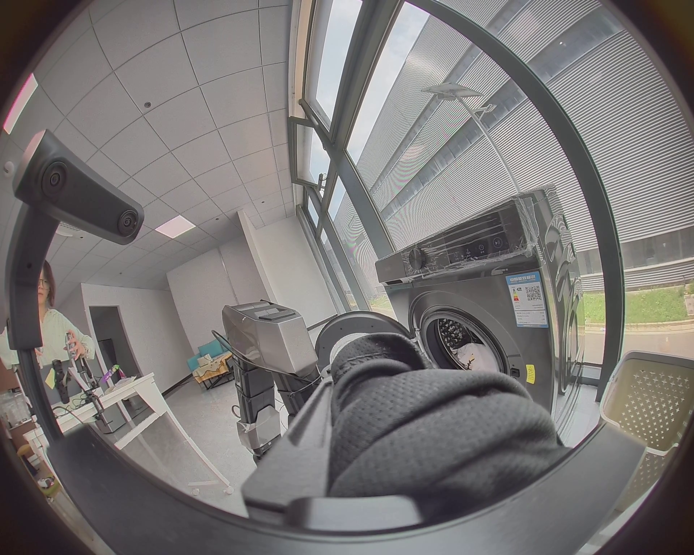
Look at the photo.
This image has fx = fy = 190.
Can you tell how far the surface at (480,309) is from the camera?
About 14.1 inches
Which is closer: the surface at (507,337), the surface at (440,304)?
The surface at (507,337)
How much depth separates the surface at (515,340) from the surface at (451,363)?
About 12.2 inches
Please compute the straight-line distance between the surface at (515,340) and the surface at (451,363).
About 14.3 inches
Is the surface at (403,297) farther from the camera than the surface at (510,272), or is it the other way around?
The surface at (403,297)
